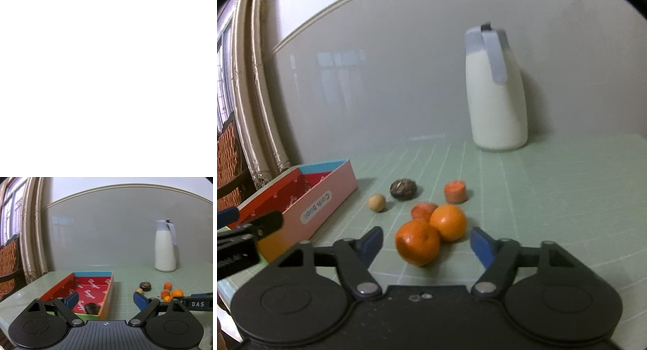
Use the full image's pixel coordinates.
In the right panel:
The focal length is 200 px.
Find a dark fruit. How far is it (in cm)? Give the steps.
Location: (403, 189)
Edge pixels: (389, 189), (417, 189)
Apparent size = 417 - 389 = 28 px
True size ≈ 4.2 cm
Distance = focal length × true size / apparent size = 200 × 4.2 / 28 = 30.0 cm
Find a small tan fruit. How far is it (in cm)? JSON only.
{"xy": [376, 201], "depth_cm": 27.5}
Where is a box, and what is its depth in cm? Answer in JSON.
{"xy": [319, 199], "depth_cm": 27.6}
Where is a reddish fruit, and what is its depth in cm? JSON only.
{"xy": [422, 210], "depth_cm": 22.5}
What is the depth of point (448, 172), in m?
0.361
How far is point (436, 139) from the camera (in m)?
0.560
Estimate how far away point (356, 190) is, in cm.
36.9
